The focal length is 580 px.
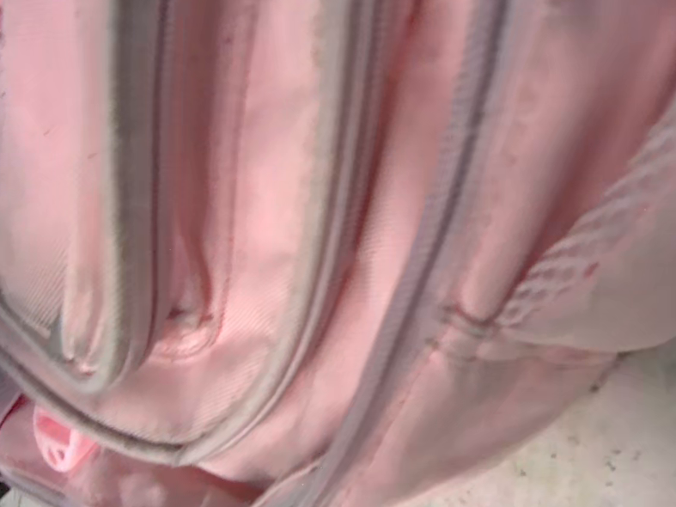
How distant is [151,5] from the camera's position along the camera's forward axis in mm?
123

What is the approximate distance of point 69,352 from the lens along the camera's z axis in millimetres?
162

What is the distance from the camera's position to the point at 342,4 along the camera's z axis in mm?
106

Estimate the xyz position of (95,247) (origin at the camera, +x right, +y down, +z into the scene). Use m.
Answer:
(-0.054, 0.000, 0.138)

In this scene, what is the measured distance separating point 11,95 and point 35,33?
22 millimetres

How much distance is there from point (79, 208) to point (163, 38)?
0.133 ft

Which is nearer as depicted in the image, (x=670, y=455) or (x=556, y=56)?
(x=556, y=56)

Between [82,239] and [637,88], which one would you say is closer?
[637,88]

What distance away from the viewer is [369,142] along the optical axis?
0.361ft

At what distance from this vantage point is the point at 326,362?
124 millimetres

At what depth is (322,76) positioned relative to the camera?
0.361ft

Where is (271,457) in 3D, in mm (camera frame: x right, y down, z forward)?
(-16, 48, 144)

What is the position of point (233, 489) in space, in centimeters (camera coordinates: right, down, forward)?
(-2.8, 6.2, 16.1)

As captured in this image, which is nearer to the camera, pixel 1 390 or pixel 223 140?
pixel 223 140

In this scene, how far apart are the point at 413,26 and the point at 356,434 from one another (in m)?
0.070

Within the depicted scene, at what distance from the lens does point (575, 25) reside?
0.268 ft

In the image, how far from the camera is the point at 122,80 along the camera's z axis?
0.124m

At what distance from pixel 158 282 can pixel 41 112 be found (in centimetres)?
6.8

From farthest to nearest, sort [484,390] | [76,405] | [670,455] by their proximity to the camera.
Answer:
[76,405] → [670,455] → [484,390]

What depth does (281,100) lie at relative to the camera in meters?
0.120

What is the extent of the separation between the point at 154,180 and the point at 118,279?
0.023 metres

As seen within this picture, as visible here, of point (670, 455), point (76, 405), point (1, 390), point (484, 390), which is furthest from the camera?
point (1, 390)

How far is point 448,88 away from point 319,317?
0.049m
